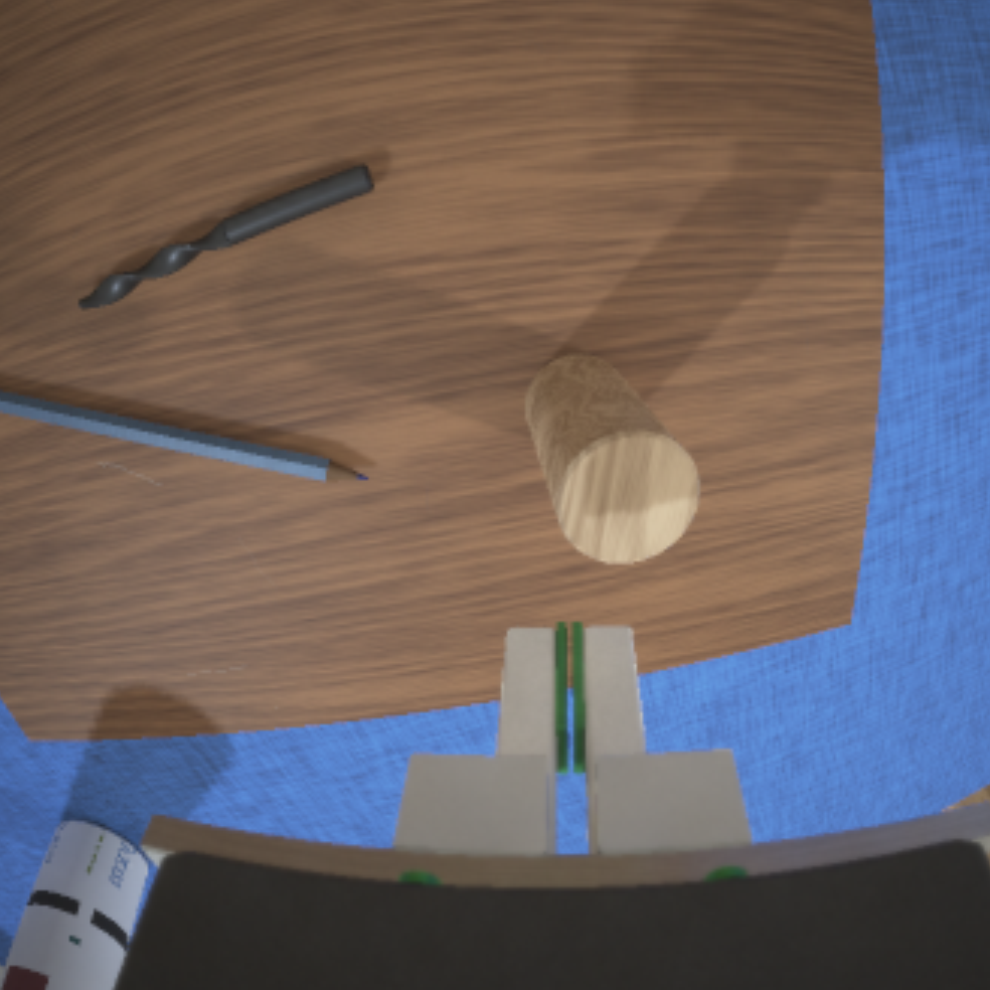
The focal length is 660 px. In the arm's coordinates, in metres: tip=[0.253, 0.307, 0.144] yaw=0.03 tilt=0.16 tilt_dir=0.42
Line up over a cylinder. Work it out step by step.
Cylinder: at (608, 463)
Spot straight below the gripper: (521, 457)
Gap right in the picture ~ 0.012 m
Gap up in the picture ~ 0.025 m
Picture right, in the arm's axes = (cos(yaw), sin(yaw)) = (cos(0.03), sin(0.03)) = (1.000, 0.030)
Picture up, in the arm's axes = (-sin(yaw), cos(yaw)) = (-0.030, 1.000)
Move = gap right * picture right + gap up * picture up = 0.012 * (1.000, 0.030) + 0.025 * (-0.030, 1.000) = (0.011, 0.025) m
New position = tip + move = (0.253, 0.307) + (0.011, 0.025) = (0.264, 0.332) m
Length of the move = sqrt(0.011**2 + 0.025**2) = 0.027 m
Lined up before moving (within 0.02 m)? 0.027 >= 0.02, so no
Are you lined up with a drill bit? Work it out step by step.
Drill bit: at (239, 230)
Spot straight below the gripper: (521, 457)
Gap right in the picture ~ -0.071 m
Gap up in the picture ~ 0.072 m
Picture right, in the arm's axes = (cos(yaw), sin(yaw)) = (cos(0.03), sin(0.03)) = (1.000, 0.030)
Picture up, in the arm's axes = (-sin(yaw), cos(yaw)) = (-0.030, 1.000)
Move = gap right * picture right + gap up * picture up = -0.071 * (1.000, 0.030) + 0.072 * (-0.030, 1.000) = (-0.073, 0.070) m
New position = tip + move = (0.253, 0.307) + (-0.073, 0.070) = (0.180, 0.377) m
Length of the move = sqrt((-0.073)**2 + 0.070**2) = 0.101 m
Lined up (within 0.02 m)? 0.101 >= 0.02, so no
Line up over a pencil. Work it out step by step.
Pencil: at (152, 433)
Spot straight below the gripper: (521, 457)
Gap right in the picture ~ -0.106 m
Gap up in the picture ~ 0.020 m
Picture right, in the arm's axes = (cos(yaw), sin(yaw)) = (cos(0.03), sin(0.03)) = (1.000, 0.030)
Picture up, in the arm's axes = (-sin(yaw), cos(yaw)) = (-0.030, 1.000)
Move = gap right * picture right + gap up * picture up = -0.106 * (1.000, 0.030) + 0.020 * (-0.030, 1.000) = (-0.107, 0.017) m
New position = tip + move = (0.253, 0.307) + (-0.107, 0.017) = (0.146, 0.324) m
Length of the move = sqrt((-0.107)**2 + 0.017**2) = 0.108 m
Lined up before moving (within 0.02 m)? 0.108 >= 0.02, so no
